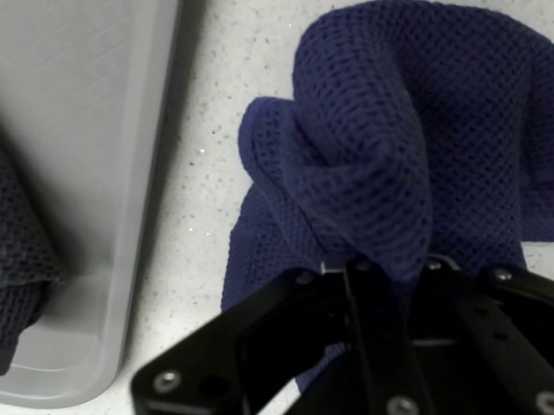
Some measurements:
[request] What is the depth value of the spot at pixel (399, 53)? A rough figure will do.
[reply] Looks like 14 centimetres.
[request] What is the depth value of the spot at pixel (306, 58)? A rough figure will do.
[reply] Looks like 13 centimetres.
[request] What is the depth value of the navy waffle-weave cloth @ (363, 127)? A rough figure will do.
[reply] Looks like 12 centimetres.
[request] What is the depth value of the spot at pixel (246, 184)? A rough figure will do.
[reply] Looks like 22 centimetres.
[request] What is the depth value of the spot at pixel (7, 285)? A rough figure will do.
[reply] Looks like 19 centimetres.
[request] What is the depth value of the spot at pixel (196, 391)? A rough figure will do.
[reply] Looks like 8 centimetres.
